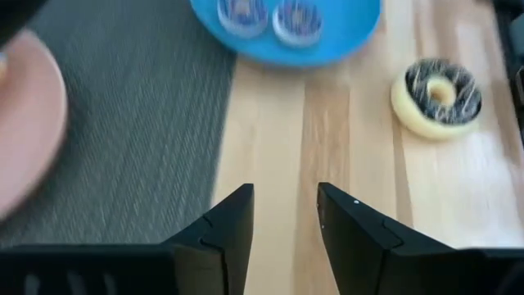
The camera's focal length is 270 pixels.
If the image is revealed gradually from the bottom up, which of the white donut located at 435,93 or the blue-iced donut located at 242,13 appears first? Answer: the white donut
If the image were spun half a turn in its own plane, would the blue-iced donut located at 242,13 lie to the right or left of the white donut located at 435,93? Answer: right
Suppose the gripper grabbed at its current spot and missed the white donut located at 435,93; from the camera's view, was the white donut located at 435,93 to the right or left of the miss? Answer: right
